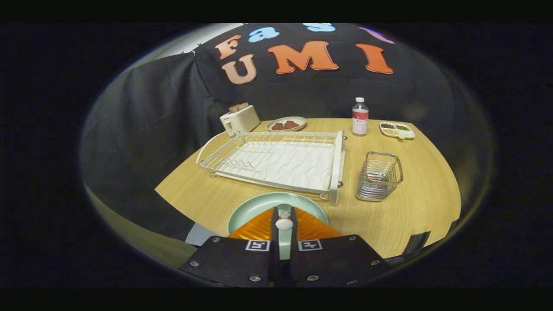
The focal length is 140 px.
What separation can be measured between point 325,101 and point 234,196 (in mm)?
722

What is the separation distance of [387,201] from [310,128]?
0.50 meters

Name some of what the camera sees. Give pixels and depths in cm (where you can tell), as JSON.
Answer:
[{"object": "table", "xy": [414, 203]}, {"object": "small white spoon", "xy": [284, 223], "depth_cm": 10.4}, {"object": "bottle", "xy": [360, 116], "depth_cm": 42.6}, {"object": "pale green plate", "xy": [252, 208], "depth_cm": 30.6}, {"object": "divided snack tray", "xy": [397, 130], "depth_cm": 43.2}, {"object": "wire basket", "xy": [379, 176]}]

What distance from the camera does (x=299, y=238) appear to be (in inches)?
3.24

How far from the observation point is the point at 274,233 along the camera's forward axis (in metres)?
0.09

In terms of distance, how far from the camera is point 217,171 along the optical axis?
43.5 cm

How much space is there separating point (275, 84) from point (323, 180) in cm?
73.0

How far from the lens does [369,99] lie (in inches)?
23.22

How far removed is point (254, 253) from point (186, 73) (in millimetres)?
1323

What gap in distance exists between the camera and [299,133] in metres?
0.48

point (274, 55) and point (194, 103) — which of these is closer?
point (274, 55)

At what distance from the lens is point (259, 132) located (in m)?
0.54

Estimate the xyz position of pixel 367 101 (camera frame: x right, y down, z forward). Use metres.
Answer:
(0.473, -0.375, 0.600)

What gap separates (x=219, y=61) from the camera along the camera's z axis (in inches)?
28.44

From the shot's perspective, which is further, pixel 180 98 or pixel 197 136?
pixel 197 136

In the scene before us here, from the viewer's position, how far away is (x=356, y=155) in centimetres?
41.5

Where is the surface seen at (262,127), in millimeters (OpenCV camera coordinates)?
(-101, -224, 795)
